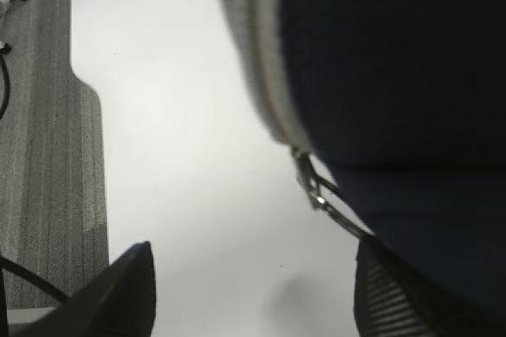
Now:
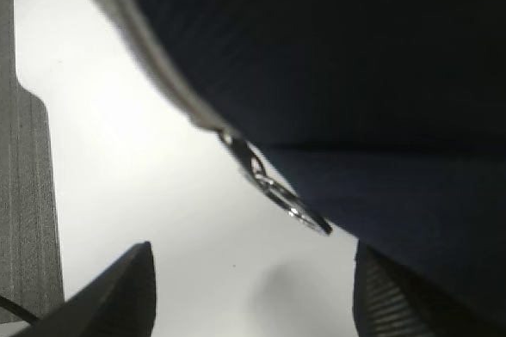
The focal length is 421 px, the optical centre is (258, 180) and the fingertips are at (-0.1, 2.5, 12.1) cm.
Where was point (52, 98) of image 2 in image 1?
[105, 89]
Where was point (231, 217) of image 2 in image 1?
[269, 219]
